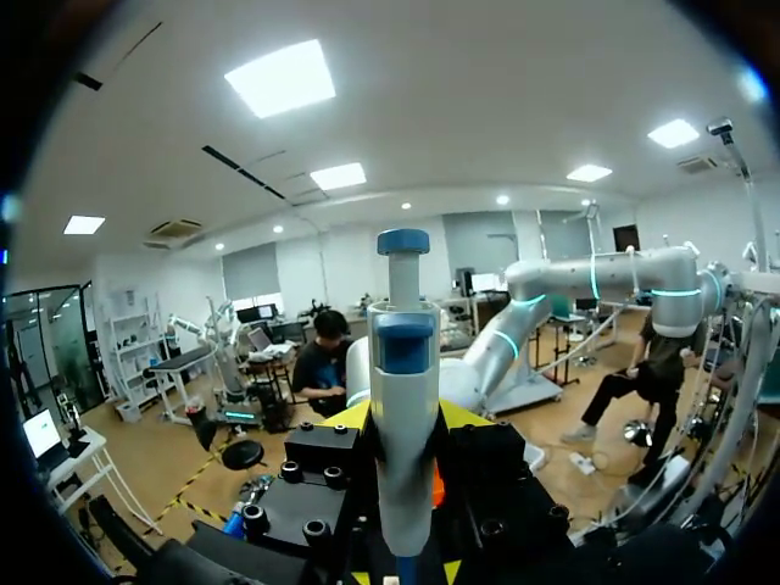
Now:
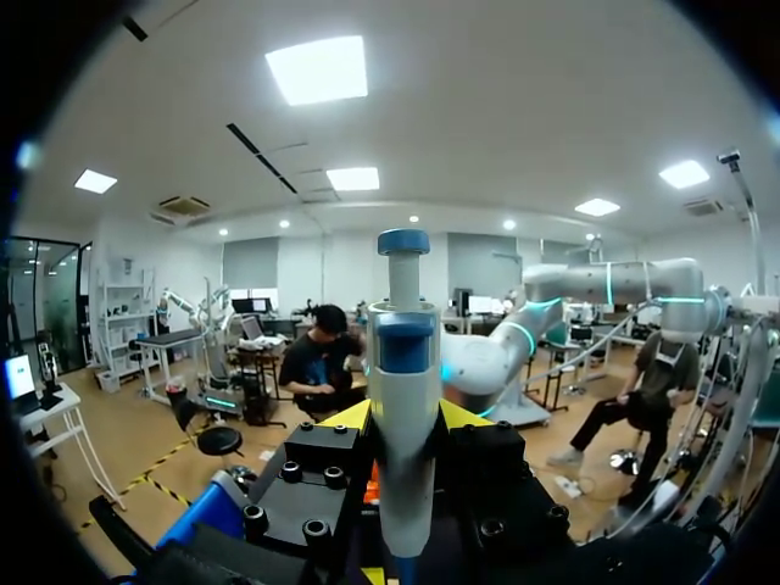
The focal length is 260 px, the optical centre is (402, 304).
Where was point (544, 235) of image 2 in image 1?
[539, 206]
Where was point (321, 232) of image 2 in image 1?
[316, 230]
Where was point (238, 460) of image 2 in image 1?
[262, 470]
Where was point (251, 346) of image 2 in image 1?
[261, 358]
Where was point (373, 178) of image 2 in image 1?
[358, 173]
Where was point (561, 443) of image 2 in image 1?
[573, 418]
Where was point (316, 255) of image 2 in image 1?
[314, 254]
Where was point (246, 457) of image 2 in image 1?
[270, 466]
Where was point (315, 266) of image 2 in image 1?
[315, 265]
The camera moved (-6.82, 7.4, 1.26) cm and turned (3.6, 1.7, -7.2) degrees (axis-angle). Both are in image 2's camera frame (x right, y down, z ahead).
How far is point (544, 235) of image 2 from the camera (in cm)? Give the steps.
Match in image 1: (539, 206)
Lens distortion: too large to triangulate
Depth ≈ 507.9 cm
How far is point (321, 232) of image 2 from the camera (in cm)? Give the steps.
Match in image 1: (316, 230)
Lens distortion: small
Without the rotation = (316, 230) rotated by (-3.6, -1.7, 7.2) degrees = (318, 236)
Parallax in y = 236 − 232 = 4 px, too small to triangulate
Depth ≈ 496.7 cm
